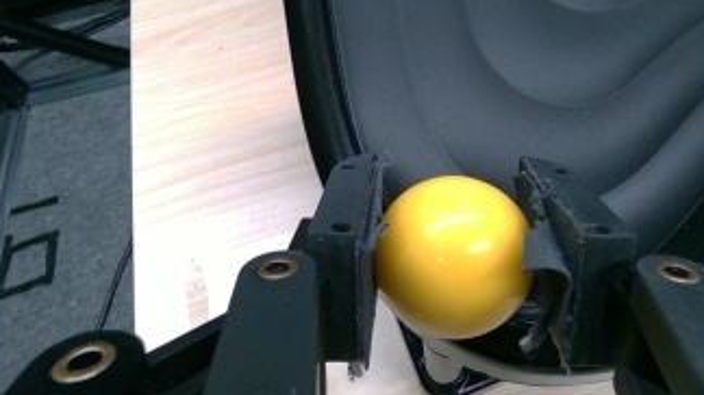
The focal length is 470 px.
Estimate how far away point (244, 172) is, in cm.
26.9
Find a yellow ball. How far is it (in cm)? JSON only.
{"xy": [455, 283], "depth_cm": 8.4}
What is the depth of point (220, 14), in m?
0.346
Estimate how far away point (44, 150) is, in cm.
109.3
